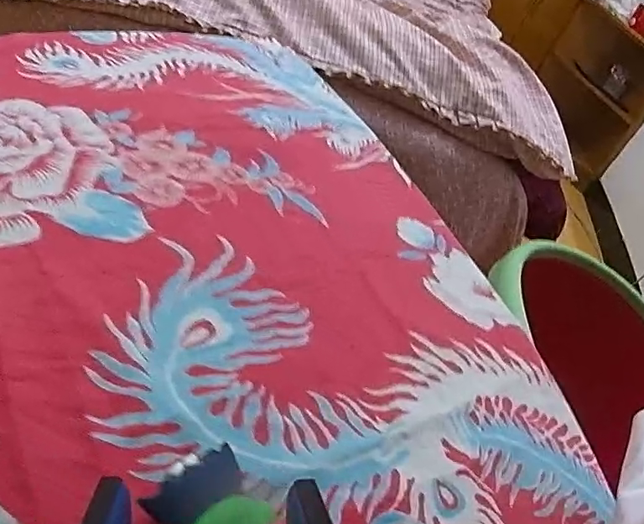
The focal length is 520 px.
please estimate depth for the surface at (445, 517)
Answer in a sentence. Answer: The surface at (445, 517) sits about 16.4 cm away.
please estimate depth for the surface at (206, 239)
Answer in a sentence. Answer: The surface at (206, 239) sits about 20.8 cm away.
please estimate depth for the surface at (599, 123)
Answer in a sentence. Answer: The surface at (599, 123) sits about 218.7 cm away.
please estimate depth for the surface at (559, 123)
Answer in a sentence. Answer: The surface at (559, 123) sits about 71.3 cm away.
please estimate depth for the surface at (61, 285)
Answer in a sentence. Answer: The surface at (61, 285) sits about 16.5 cm away.
